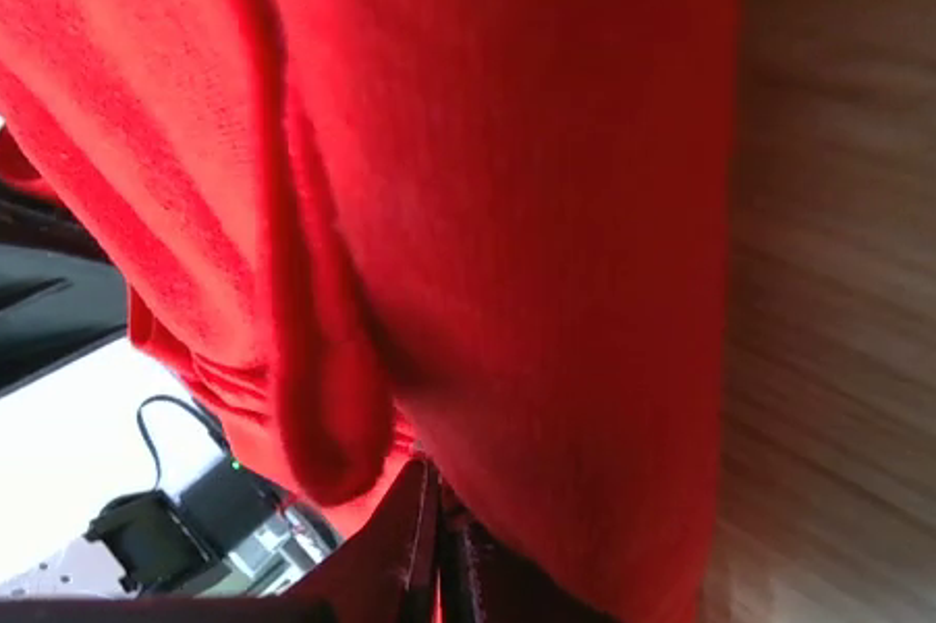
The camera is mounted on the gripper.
TCP lateral offset to the red cloth at (387, 133):
4 millimetres to the left
